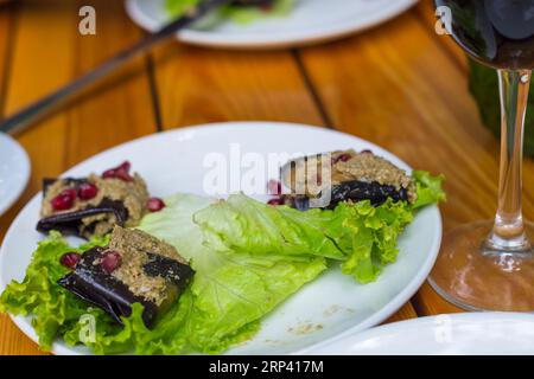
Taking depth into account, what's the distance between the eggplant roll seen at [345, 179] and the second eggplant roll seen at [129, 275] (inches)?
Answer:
About 5.3 inches.
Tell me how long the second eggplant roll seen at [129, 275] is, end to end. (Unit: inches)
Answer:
Around 2.6 inches, longest side.
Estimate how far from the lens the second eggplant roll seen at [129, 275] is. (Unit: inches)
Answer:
The camera is 26.3 inches from the second eggplant roll seen at [129, 275].
